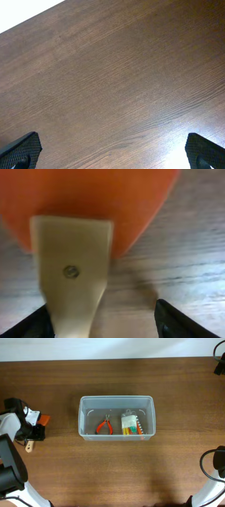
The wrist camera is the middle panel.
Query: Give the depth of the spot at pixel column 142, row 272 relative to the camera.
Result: Approximately 9.2 cm
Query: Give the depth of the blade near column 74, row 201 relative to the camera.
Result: Approximately 6.3 cm
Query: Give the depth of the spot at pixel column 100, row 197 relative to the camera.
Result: Approximately 6.3 cm
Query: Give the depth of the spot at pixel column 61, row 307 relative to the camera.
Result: Approximately 7.3 cm
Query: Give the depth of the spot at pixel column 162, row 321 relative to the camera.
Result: Approximately 8.3 cm
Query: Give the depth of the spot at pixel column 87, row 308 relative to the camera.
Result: Approximately 7.4 cm
